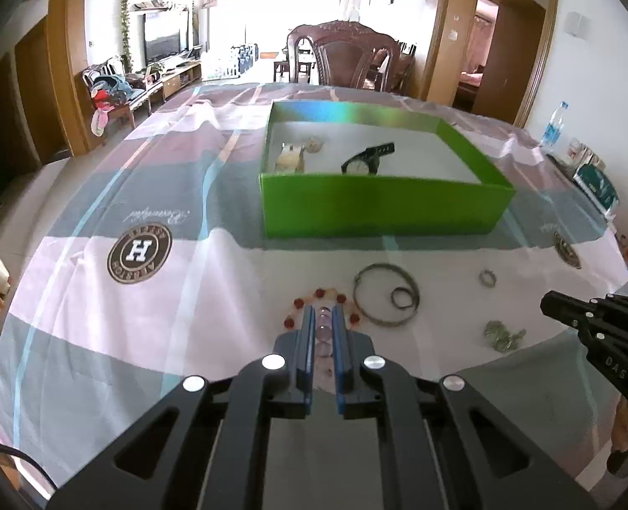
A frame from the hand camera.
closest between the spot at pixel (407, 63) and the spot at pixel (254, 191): spot at pixel (254, 191)
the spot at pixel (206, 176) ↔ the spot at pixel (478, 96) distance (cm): 367.8
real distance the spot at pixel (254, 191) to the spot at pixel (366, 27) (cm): 95.6
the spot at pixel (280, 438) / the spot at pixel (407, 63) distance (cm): 285.7
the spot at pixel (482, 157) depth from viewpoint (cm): 26.9
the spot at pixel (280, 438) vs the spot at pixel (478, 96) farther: spot at pixel (478, 96)
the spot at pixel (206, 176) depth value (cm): 27.4
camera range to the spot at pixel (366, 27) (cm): 70.2
